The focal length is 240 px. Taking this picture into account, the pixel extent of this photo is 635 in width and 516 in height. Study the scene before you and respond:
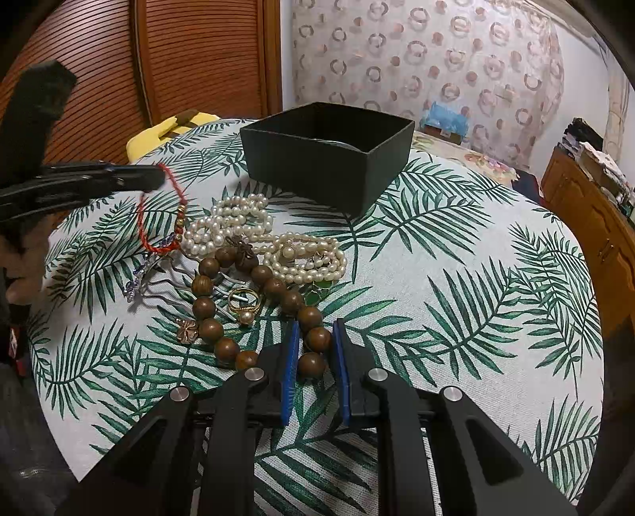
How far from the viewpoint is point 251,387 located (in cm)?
7.1

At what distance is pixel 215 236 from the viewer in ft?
0.540

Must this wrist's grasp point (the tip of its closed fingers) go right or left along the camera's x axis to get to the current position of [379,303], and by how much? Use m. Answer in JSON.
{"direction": "right", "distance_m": 0.036}

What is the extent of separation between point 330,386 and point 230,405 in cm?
6.1

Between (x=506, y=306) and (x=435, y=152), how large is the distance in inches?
43.73

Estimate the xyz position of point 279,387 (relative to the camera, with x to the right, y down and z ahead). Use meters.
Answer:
(-0.012, 0.041, 0.075)

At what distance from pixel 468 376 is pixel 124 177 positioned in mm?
254

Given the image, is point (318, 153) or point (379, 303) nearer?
point (379, 303)

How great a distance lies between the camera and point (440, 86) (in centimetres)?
132.6

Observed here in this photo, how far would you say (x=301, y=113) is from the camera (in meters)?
0.243

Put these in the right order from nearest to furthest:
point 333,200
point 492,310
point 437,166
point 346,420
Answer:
point 346,420 < point 492,310 < point 333,200 < point 437,166

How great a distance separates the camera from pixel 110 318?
0.425ft

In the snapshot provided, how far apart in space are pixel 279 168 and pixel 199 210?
0.274ft

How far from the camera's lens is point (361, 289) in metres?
0.148

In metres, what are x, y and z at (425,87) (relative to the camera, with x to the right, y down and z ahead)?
(0.860, -1.418, 1.394)

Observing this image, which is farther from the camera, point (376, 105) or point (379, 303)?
point (376, 105)

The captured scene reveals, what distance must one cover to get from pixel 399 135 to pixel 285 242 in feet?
0.436

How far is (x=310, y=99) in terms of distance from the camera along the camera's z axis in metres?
1.895

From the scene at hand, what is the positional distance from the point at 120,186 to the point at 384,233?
0.201 meters

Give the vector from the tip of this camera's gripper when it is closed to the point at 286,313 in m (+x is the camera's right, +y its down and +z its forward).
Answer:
(-0.018, -0.011, 0.005)

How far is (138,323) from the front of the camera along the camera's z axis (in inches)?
5.10

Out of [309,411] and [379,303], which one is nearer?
[309,411]

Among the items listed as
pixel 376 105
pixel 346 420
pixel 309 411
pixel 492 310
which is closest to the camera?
pixel 346 420

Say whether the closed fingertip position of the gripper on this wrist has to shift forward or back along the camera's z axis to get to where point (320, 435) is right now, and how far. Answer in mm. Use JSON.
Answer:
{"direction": "back", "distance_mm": 35}

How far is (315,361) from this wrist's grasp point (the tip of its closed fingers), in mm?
21

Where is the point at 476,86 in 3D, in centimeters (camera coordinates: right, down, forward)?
(121.2, -137.6, 116.2)

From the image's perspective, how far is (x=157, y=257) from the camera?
0.156m
